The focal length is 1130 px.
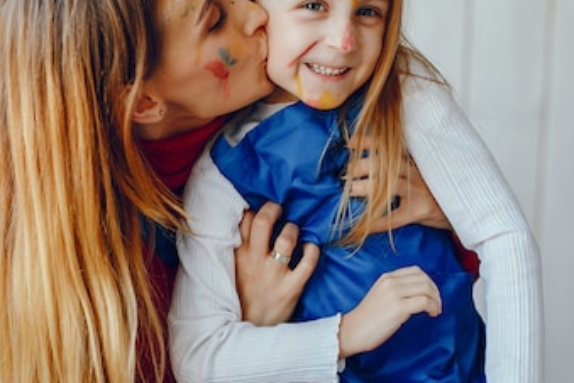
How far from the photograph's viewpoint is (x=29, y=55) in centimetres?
128

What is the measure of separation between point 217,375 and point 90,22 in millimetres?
425

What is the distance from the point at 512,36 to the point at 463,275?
1.97m

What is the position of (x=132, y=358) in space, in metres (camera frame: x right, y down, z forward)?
(-0.17, 0.19, 1.27)

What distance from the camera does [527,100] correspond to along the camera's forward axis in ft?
10.7

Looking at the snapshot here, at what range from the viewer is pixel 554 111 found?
3.28 metres

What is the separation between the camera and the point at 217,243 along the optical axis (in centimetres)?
136

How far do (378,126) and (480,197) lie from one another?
5.6 inches

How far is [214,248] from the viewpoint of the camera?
135 centimetres

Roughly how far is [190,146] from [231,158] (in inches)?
2.5

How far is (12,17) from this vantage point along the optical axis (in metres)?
1.30

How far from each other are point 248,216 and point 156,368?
8.5 inches

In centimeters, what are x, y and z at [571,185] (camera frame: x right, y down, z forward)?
(81, -2, 332)

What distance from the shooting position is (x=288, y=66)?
1.35 m

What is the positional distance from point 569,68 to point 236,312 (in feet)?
7.13

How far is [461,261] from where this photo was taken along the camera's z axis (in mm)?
1448

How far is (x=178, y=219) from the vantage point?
138cm

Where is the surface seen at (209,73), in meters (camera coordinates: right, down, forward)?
(-0.09, -0.14, 1.34)
